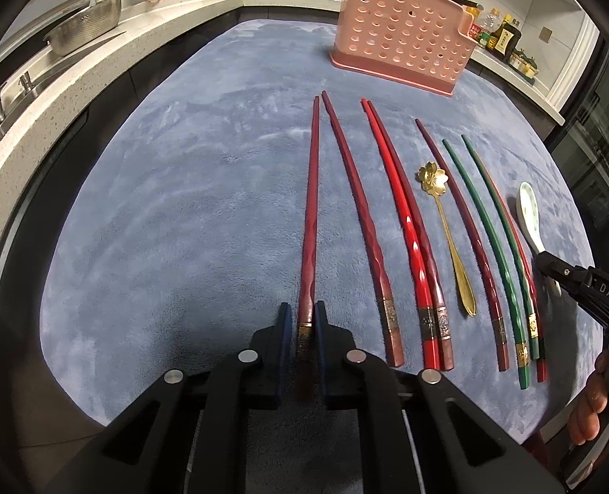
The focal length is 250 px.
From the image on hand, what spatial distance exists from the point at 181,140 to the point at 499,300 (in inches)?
11.01

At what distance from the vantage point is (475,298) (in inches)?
5.35

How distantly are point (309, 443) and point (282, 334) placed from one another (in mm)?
68

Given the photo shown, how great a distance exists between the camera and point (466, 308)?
12.8 centimetres

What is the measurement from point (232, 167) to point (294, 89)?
4.90 inches

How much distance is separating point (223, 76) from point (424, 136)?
227 mm

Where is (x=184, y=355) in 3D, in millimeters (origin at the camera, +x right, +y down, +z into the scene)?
(-62, 57, 108)

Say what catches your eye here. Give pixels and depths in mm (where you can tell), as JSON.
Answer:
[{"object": "stone counter", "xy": [63, 99]}, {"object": "blue-grey mat", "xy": [182, 186], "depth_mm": 149}, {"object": "steel colander", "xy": [86, 28]}, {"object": "pink perforated utensil holder", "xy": [401, 39]}, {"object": "gold flower spoon", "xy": [447, 230], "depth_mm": 157}]

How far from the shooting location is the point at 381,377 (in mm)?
63

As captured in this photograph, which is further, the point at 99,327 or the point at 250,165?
the point at 250,165

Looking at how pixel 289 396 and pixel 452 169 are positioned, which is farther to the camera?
pixel 452 169

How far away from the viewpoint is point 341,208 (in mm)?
154

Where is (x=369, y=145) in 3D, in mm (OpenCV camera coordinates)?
(53, -83, 184)

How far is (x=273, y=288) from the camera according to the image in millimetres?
128

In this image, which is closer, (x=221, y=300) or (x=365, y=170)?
(x=221, y=300)

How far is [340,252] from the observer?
5.54 inches

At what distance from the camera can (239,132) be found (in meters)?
0.176

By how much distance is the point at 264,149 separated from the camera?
0.169m
